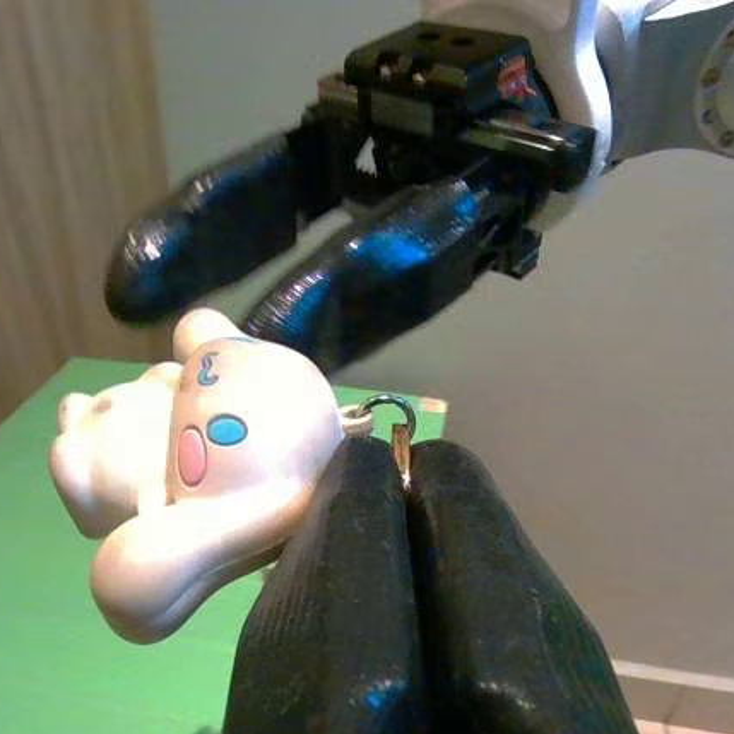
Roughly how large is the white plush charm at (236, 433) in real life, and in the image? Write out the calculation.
True span ≈ 4.6 cm
Edges: (90, 534), (323, 375)
Span in pixels = √((323 - 90)² + (534 - 375)²) = 282 px
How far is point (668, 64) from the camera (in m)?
0.200
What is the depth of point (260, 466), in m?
0.099
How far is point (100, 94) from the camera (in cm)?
80.6
